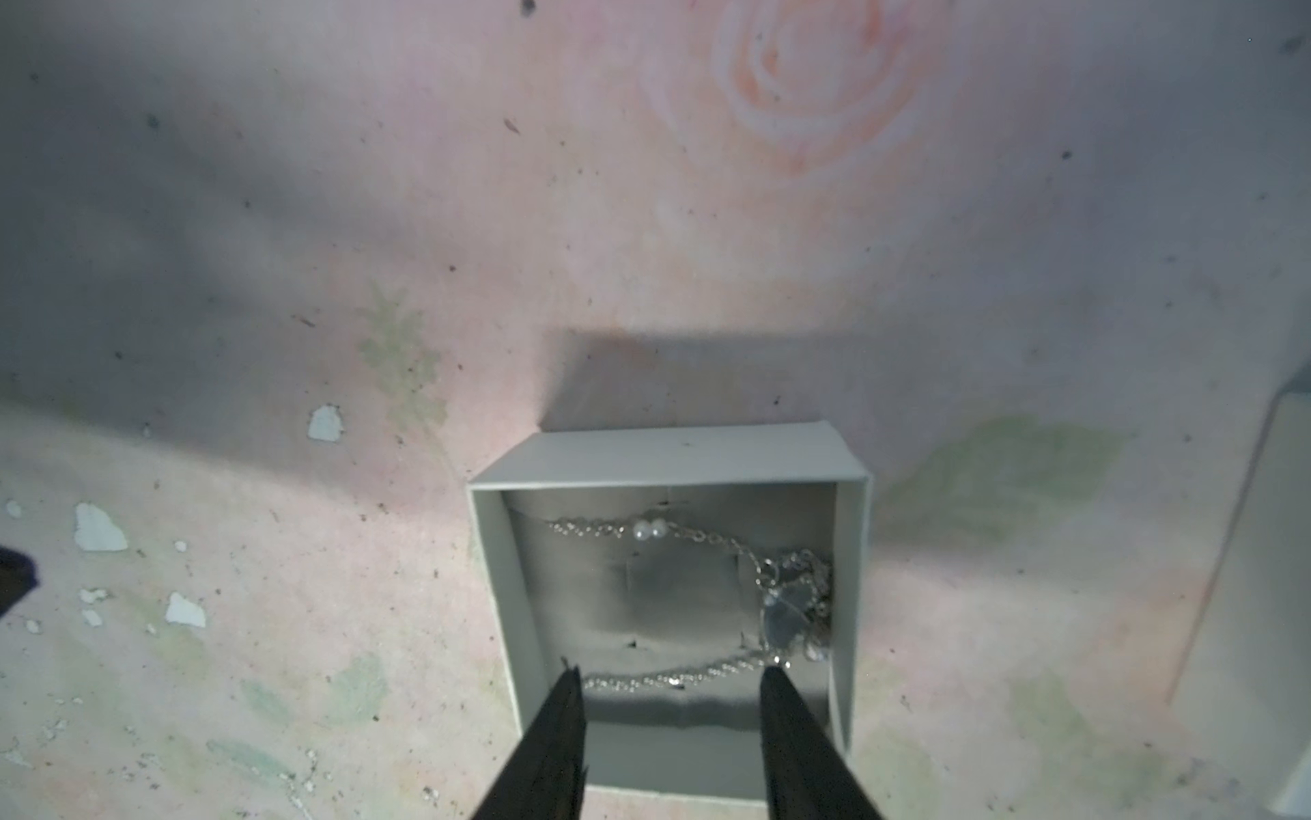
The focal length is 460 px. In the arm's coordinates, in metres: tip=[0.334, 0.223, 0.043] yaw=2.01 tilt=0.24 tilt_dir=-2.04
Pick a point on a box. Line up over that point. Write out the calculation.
Box: at (612, 605)
Spot straight below the gripper: (680, 600)
Error right in the picture ~ -0.018 m
Error up in the picture ~ -0.004 m
Picture right, in the arm's axes = (cos(yaw), sin(yaw)) = (cos(2.01), sin(2.01)) = (-0.425, 0.905)
Picture up, in the arm's axes = (-sin(yaw), cos(yaw)) = (-0.905, -0.425)
Move = error right * picture right + error up * picture up = -0.018 * (-0.425, 0.905) + (-0.004) * (-0.905, -0.425) = (0.011, -0.015) m
Goal = tip + move = (0.334, 0.223) + (0.011, -0.015) = (0.345, 0.208) m
Length of the move = sqrt(0.011**2 + (-0.015)**2) = 0.019 m
Lined up before moving (within 0.02 m)? 0.019 < 0.02, so yes
